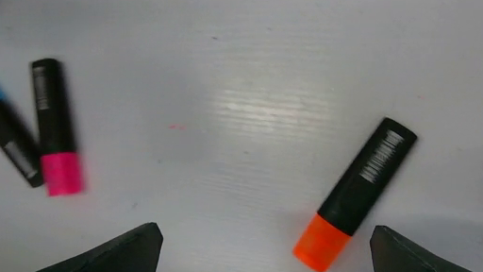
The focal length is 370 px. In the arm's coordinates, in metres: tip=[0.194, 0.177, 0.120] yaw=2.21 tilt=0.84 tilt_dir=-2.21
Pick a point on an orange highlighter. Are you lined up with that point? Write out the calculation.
Orange highlighter: pixel (356, 195)
Spot straight below the gripper: (317, 205)
Error right in the picture ≈ 0.027 m
Error up in the picture ≈ 0.009 m
Picture right, in the arm's axes = (cos(yaw), sin(yaw)) = (cos(2.21), sin(2.21)) = (-0.597, 0.803)
Picture up, in the arm's axes = (-sin(yaw), cos(yaw)) = (-0.803, -0.597)
Move = error right · picture right + error up · picture up = 0.027 · (-0.597, 0.803) + 0.009 · (-0.803, -0.597) = (-0.023, 0.016) m
New position = tip + move = (0.194, 0.177) + (-0.023, 0.016) = (0.171, 0.193) m
Distance to move = √((-0.023)² + 0.016²) = 0.028 m
Lined up (within 0.02 m)? 0.028 ≥ 0.02, so no
